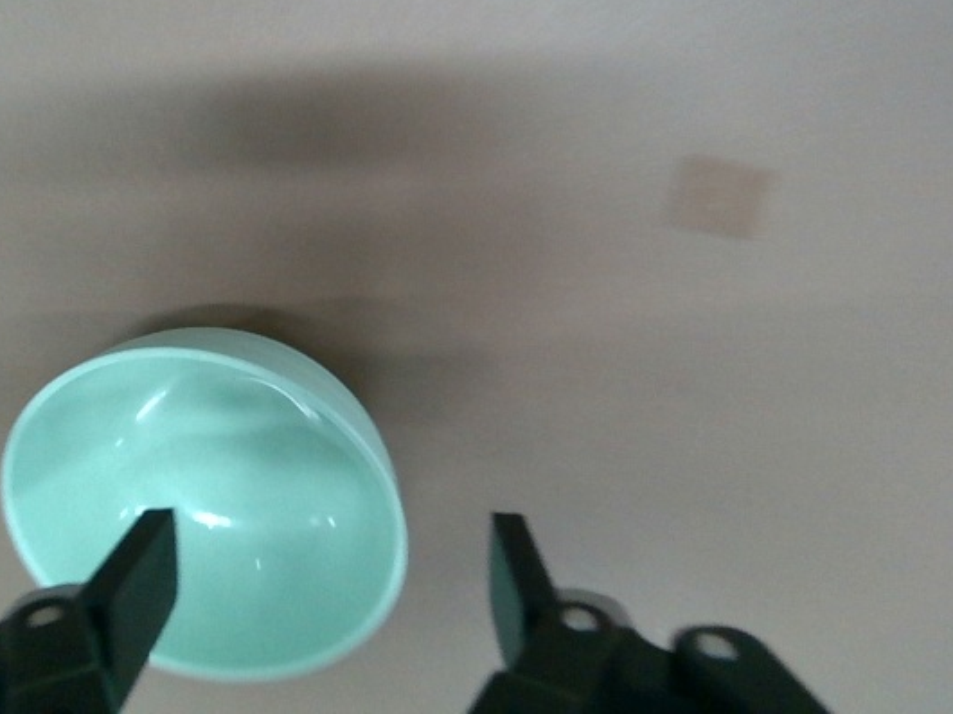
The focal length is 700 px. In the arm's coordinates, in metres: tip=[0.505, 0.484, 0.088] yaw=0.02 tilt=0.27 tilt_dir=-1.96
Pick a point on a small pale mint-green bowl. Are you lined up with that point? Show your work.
Small pale mint-green bowl: pixel (222, 427)
Spot straight below the gripper: (361, 439)
Gap right in the image ≈ -0.056 m
Gap up in the image ≈ -0.022 m
Image right, in the arm's axes = (cos(yaw), sin(yaw)) = (cos(0.02), sin(0.02)) = (1.000, 0.020)
Image up, in the arm's axes = (-sin(yaw), cos(yaw)) = (-0.020, 1.000)
Move = gap right × image right + gap up × image up = -0.056 × (1.000, 0.020) + (-0.022) × (-0.020, 1.000) = (-0.056, -0.023) m
Goal = tip + move = (0.505, 0.484) + (-0.056, -0.023) = (0.449, 0.461) m
Distance to move = √((-0.056)² + (-0.023)²) = 0.061 m
Lined up (within 0.02 m)? 0.061 ≥ 0.02, so no
